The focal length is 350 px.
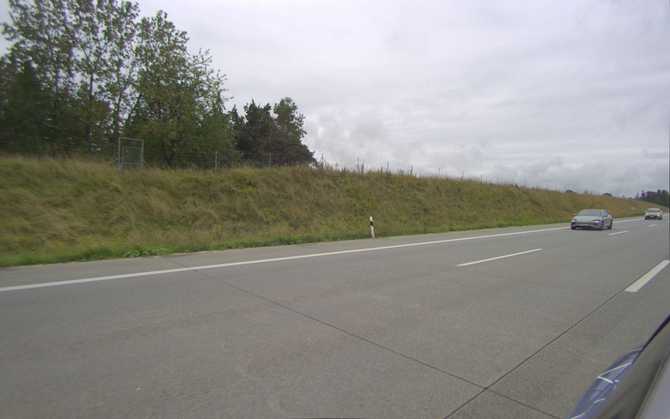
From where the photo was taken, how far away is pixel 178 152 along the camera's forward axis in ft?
101

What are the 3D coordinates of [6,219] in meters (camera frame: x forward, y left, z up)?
(12.49, 11.67, -0.47)

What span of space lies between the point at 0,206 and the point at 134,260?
24.9 feet

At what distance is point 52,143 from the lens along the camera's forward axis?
2413 cm

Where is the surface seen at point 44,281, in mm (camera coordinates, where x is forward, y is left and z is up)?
(6863, 5669, -1444)

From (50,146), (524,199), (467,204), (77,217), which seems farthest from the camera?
(524,199)

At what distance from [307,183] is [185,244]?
41.2ft

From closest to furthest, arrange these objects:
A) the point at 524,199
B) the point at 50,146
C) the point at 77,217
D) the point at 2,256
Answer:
1. the point at 2,256
2. the point at 77,217
3. the point at 50,146
4. the point at 524,199

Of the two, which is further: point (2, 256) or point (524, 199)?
point (524, 199)

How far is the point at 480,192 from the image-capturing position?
38906 mm

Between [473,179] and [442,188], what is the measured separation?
908cm

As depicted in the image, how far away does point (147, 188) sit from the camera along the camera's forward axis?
669 inches

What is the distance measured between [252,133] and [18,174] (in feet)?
96.5

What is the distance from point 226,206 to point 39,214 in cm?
754

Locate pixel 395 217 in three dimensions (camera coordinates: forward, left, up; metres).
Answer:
(25.74, -4.84, -0.86)

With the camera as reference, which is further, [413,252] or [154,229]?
[154,229]

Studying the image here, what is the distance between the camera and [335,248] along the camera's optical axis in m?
12.5

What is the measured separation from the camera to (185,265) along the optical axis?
8.74 metres

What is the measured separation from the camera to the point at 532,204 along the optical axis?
1799 inches

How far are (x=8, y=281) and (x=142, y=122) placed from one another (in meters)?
24.6

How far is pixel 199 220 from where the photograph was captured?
1677 cm

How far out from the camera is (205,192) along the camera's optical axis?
18.6 m

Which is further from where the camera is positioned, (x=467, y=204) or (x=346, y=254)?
(x=467, y=204)
